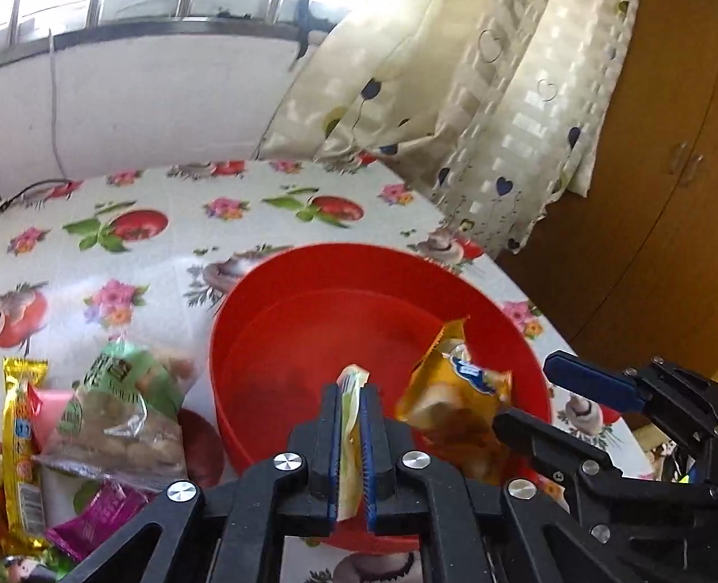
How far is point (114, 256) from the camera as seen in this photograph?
25.8 centimetres

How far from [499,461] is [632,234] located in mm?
869

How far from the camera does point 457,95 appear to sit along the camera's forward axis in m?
0.424

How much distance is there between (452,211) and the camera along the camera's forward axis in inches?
32.50

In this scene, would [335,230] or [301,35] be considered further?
[301,35]

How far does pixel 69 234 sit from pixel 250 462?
32.3 cm

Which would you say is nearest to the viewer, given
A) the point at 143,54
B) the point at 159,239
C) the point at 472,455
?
the point at 472,455

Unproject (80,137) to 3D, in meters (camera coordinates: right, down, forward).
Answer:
(-0.411, -0.238, 0.344)

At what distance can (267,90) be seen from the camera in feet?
1.529

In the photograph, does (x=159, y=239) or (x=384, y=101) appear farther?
(x=384, y=101)

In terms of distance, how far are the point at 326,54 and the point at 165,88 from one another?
9.70 inches

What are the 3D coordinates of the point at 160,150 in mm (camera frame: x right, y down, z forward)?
(-306, -226, 437)

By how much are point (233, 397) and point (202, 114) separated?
45.1cm

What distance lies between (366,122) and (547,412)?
562mm

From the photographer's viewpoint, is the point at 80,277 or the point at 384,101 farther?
the point at 384,101

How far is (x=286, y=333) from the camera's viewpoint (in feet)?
0.797

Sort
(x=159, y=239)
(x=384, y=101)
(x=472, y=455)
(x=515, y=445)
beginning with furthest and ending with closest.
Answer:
(x=384, y=101) > (x=159, y=239) > (x=472, y=455) > (x=515, y=445)

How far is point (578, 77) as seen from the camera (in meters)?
0.546

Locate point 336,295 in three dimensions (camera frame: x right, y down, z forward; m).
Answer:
(-0.019, 0.003, 0.285)

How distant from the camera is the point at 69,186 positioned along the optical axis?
1.061ft

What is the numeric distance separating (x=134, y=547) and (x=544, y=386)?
235 mm

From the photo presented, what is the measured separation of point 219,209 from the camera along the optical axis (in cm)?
36.2

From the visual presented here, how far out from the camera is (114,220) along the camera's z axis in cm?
29.6
